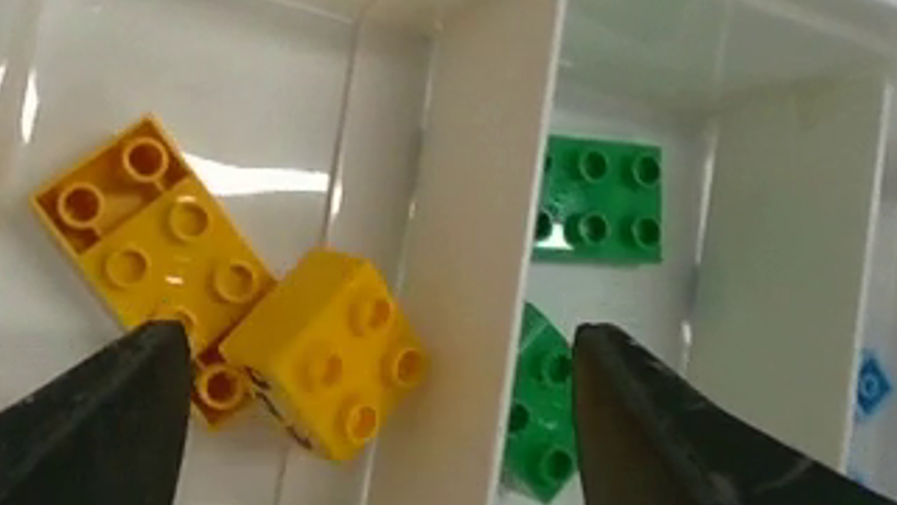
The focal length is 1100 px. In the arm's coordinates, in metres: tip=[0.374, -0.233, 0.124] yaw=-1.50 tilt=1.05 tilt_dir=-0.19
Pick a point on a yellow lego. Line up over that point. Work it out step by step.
Yellow lego: at (329, 352)
Going straight down, the gripper lands at: (257, 348)
Error right in the image ≈ 0.013 m
Error up in the image ≈ -0.001 m
Image right, in the arm's axes = (cos(yaw), sin(yaw)) = (cos(-1.50), sin(-1.50)) = (0.071, -0.997)
Image up, in the arm's axes = (-sin(yaw), cos(yaw)) = (0.997, 0.071)
Move = error right × image right + error up × image up = 0.013 × (0.071, -0.997) + (-0.001) × (0.997, 0.071) = (0.000, -0.013) m
Target = tip + move = (0.374, -0.233) + (0.000, -0.013) = (0.374, -0.246) m
Distance to move = √(0.000² + (-0.013)²) = 0.013 m
Already lined up (within 0.02 m)? 0.013 < 0.02, so yes
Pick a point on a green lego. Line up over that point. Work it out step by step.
Green lego: at (604, 186)
Going straight down, the gripper lands at: (257, 348)
Error right in the image ≈ 0.096 m
Error up in the image ≈ 0.039 m
Image right, in the arm's axes = (cos(yaw), sin(yaw)) = (cos(-1.50), sin(-1.50)) = (0.071, -0.997)
Image up, in the arm's axes = (-sin(yaw), cos(yaw)) = (0.997, 0.071)
Move = error right × image right + error up × image up = 0.096 × (0.071, -0.997) + 0.039 × (0.997, 0.071) = (0.046, -0.093) m
Target = tip + move = (0.374, -0.233) + (0.046, -0.093) = (0.420, -0.326) m
Distance to move = √(0.046² + (-0.093)²) = 0.104 m
Already lined up (within 0.02 m)? 0.104 ≥ 0.02, so no
